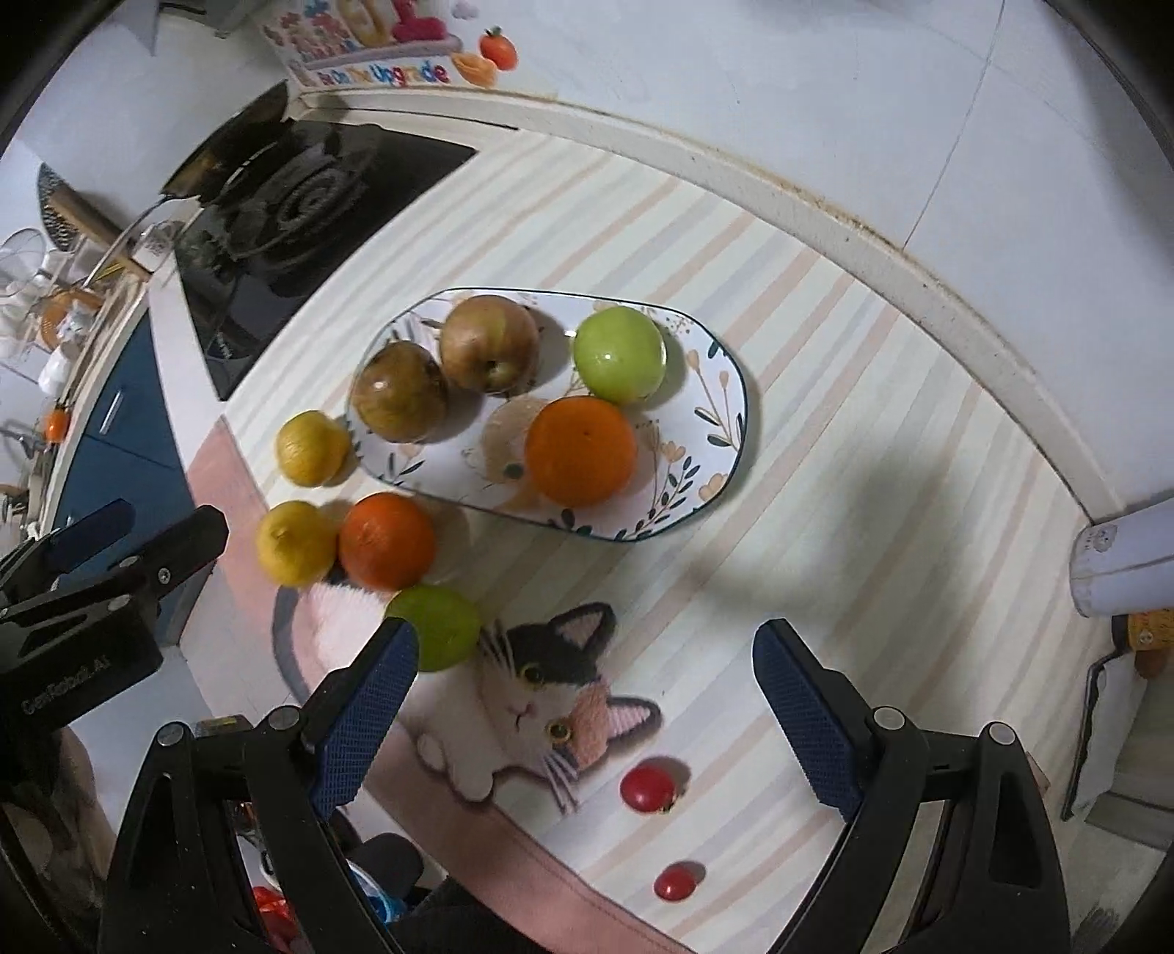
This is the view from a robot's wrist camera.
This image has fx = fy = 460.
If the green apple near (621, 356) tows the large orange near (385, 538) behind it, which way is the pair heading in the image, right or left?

right

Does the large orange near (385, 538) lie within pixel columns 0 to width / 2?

yes

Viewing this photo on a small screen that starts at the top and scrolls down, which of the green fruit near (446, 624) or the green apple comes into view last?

the green fruit

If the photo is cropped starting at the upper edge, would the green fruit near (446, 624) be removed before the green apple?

no

